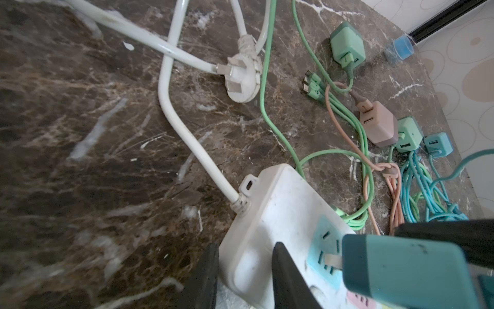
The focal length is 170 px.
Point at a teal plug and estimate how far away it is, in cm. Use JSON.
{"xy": [438, 143], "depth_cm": 33.4}
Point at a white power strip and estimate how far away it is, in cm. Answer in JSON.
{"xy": [282, 217], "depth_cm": 10.6}
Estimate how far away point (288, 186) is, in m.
0.114
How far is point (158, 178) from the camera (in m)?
0.106
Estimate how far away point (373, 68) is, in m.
0.315
